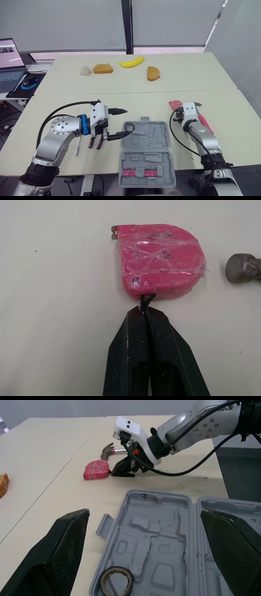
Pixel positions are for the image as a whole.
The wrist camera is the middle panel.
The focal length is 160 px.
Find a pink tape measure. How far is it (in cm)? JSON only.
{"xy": [161, 261], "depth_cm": 10.5}
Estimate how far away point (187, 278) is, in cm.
10.0
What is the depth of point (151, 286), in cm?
9.6
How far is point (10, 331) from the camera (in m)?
0.094
